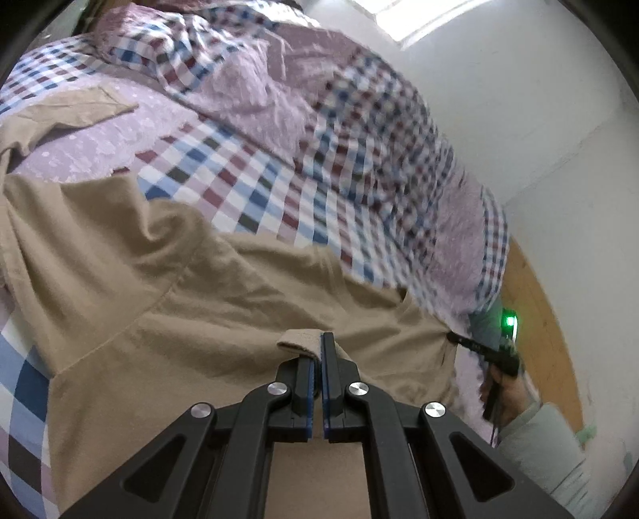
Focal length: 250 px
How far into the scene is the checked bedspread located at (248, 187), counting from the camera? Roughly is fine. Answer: That's 12 inches.
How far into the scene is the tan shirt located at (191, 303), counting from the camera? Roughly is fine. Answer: That's 6 inches.
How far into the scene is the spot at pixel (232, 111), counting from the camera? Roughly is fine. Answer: That's 13 inches.
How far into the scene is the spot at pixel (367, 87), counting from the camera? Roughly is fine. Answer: That's 19 inches.
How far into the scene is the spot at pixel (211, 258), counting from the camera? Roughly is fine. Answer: That's 7 inches.
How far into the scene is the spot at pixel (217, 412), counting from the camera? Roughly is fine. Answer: That's 3 inches.
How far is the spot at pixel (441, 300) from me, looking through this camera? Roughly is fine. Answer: Around 26 inches.
